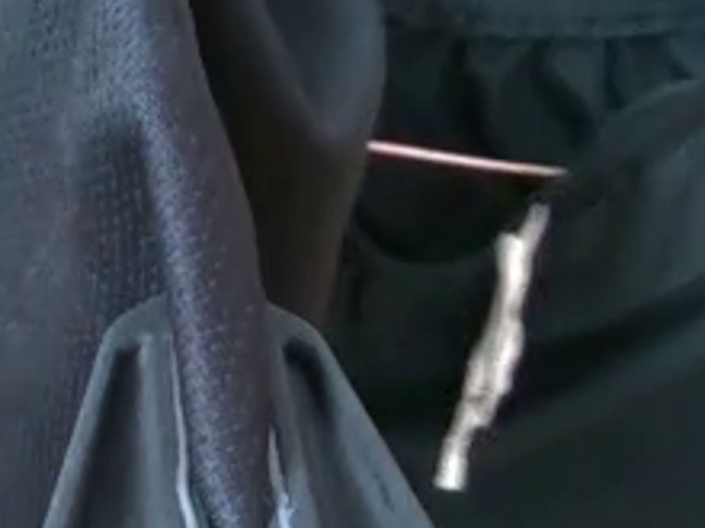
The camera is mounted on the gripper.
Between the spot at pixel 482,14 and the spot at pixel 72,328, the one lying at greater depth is the spot at pixel 482,14.
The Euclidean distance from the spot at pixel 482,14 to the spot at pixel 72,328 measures 0.388 m.
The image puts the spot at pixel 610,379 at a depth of 0.563 m.
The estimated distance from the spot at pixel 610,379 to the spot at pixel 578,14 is 0.185 m.
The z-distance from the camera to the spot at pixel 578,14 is 0.492 m.
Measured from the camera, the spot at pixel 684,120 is 0.488 m away.
